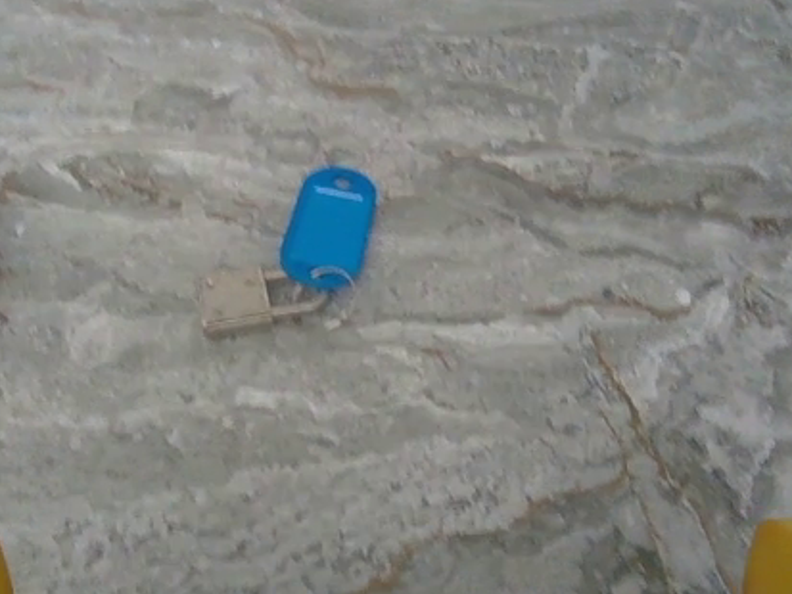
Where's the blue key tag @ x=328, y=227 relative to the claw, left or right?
Left

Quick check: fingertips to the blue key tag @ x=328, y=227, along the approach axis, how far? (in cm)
12.3 centimetres

